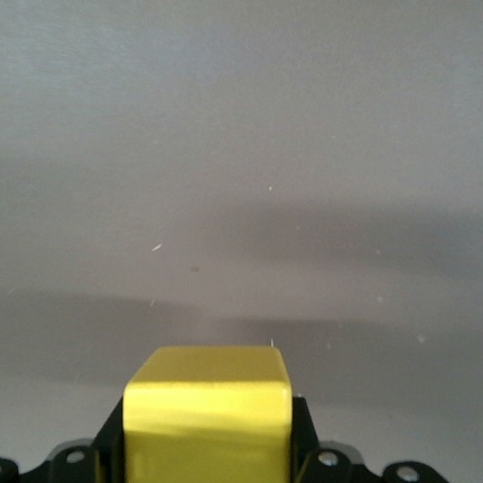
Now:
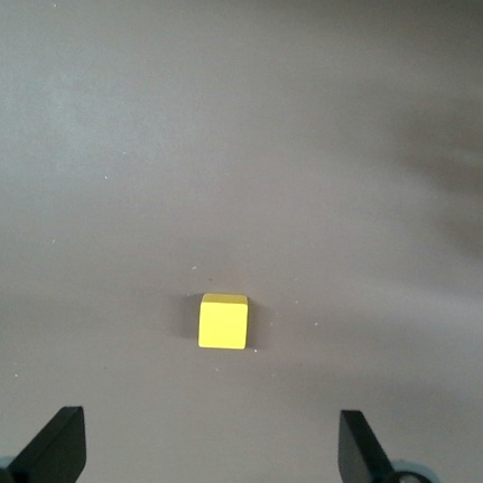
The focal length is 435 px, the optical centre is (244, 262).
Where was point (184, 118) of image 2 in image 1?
out of view
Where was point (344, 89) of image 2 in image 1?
out of view
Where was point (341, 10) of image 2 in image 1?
out of view
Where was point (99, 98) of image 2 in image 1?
out of view
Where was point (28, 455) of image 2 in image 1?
on the gripper
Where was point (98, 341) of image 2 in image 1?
out of view
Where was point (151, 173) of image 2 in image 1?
[26, 34]
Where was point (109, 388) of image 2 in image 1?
out of view
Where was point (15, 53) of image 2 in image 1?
out of view
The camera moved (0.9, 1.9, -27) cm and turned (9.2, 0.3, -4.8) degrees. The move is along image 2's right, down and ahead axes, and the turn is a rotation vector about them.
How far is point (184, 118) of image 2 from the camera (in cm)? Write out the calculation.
Same point in image 1: out of view, so can't triangulate
Estimated depth: about 47.7 cm
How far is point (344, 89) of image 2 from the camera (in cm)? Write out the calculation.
Same point in image 1: out of view, so can't triangulate
Estimated depth: about 47.1 cm
